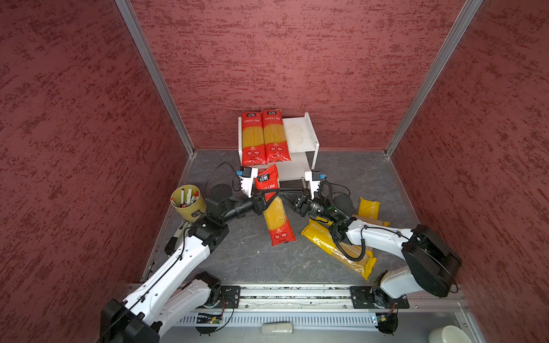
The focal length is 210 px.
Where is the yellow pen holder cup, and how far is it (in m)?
(182, 197), 0.897 m
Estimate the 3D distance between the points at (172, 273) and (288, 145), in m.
0.526
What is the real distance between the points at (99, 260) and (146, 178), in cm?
32.9
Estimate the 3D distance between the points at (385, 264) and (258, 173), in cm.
64.8
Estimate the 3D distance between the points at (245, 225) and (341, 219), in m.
0.482
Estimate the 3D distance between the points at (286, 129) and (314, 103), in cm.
27.2
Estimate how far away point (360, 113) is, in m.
1.064
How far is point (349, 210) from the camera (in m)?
0.598
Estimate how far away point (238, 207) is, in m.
0.602
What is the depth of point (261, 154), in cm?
72.5
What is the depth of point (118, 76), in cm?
71.1
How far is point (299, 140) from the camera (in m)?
0.807
